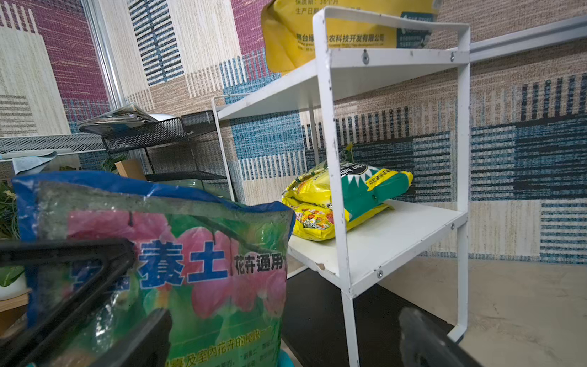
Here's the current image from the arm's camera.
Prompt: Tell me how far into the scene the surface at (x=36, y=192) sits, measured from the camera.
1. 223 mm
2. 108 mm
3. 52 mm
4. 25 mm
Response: 2. 108 mm

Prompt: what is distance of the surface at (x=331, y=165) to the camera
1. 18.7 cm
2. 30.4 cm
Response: 1. 18.7 cm

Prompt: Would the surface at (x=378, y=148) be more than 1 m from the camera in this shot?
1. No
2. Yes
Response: 1. No

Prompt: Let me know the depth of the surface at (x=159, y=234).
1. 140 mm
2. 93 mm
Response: 1. 140 mm

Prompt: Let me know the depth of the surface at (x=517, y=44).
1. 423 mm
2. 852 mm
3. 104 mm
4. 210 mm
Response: 1. 423 mm

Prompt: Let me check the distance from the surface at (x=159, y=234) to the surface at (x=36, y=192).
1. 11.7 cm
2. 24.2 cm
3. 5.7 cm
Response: 3. 5.7 cm

